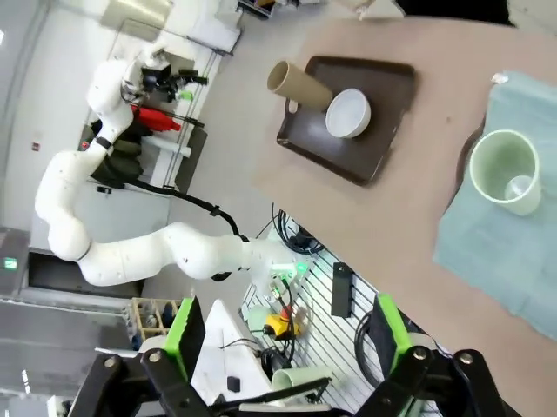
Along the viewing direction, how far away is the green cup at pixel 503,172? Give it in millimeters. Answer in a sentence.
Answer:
In camera coordinates, the green cup at pixel 503,172 has a depth of 391 mm.
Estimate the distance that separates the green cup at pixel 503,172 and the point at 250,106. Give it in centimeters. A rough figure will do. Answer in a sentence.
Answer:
The Euclidean distance from the green cup at pixel 503,172 to the point at 250,106 measures 292 cm.
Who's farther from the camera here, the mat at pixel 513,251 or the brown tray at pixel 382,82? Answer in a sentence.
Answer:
Of the mat at pixel 513,251 and the brown tray at pixel 382,82, the camera is farther from the brown tray.
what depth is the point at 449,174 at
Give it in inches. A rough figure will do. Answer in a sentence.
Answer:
From the lens, the point at 449,174 is about 20 in away.
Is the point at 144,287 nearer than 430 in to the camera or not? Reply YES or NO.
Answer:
YES
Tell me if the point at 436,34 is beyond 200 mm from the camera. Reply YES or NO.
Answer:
YES
